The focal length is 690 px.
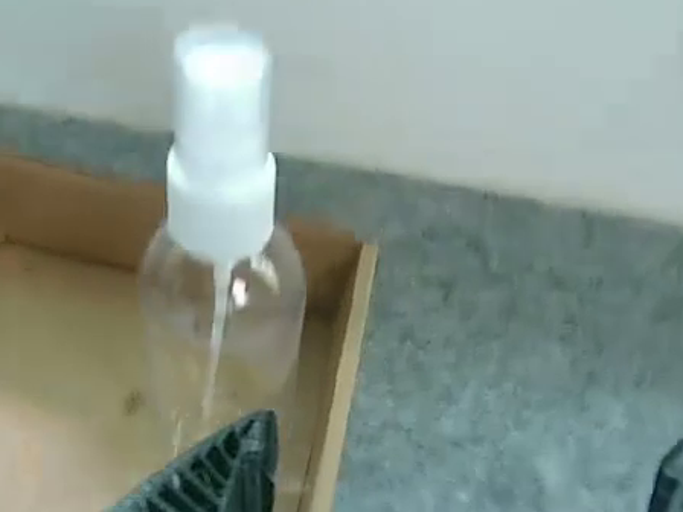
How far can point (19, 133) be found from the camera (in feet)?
1.084

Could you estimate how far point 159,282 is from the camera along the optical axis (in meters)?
0.156

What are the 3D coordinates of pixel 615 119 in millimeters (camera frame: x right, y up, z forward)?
(121, 60, 311)

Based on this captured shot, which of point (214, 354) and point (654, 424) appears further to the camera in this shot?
point (654, 424)

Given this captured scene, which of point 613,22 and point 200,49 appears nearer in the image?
point 200,49

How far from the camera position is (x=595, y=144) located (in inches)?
12.62

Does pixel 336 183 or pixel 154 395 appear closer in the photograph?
pixel 154 395

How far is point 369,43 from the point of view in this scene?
30.0 centimetres

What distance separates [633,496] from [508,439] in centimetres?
4.5

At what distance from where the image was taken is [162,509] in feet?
0.309

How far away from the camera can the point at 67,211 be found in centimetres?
26.7

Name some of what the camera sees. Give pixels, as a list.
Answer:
- cardboard box (334, 375)
- capped clear bottle (223, 284)

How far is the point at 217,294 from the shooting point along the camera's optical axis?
0.498ft

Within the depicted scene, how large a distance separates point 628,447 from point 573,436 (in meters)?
0.020

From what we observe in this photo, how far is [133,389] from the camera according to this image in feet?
0.789

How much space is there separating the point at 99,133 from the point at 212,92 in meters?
0.238

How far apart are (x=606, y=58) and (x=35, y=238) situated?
0.797 feet

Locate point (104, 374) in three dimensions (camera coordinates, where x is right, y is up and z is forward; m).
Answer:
(-0.085, -0.042, 0.243)
